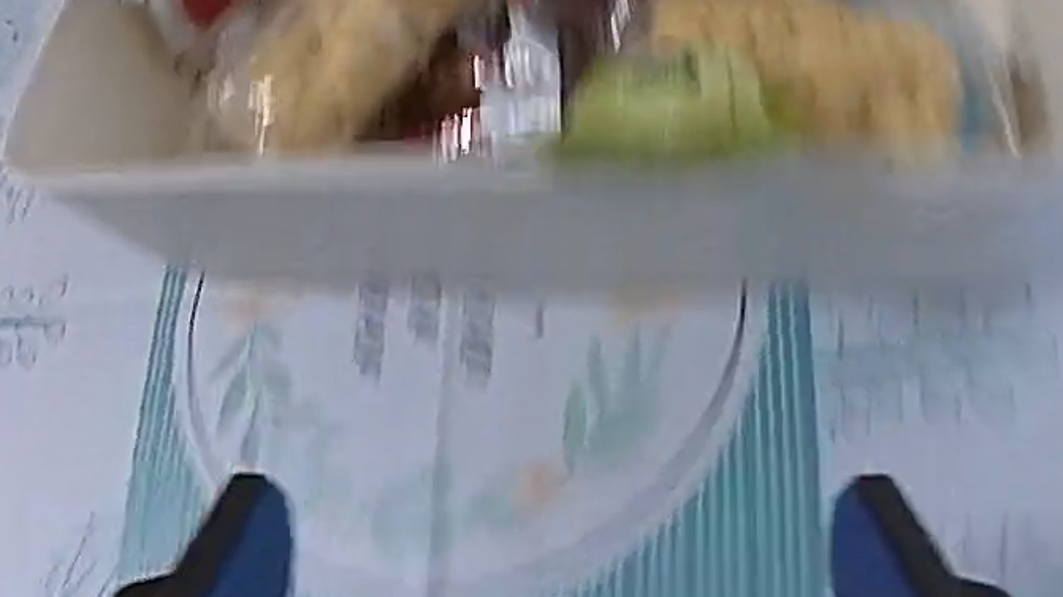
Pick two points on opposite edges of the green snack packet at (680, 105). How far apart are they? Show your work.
Physical span ≈ 3.9 cm
Opposite edges: (566, 116), (770, 98)
Span in the image = √((770 - 566)² + (116 - 98)²) = 205 px
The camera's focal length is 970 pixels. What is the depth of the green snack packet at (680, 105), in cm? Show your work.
Depth = focal length · physical span / span in the image = 970 · 3.9 / 205 = 18.5 cm
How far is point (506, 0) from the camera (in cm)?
28.3
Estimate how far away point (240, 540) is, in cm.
10.0
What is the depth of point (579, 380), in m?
0.288
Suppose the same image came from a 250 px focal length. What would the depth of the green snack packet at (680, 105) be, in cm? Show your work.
Depth = focal length · physical span / span in the image = 250 · 3.9 / 205 = 4.8 cm
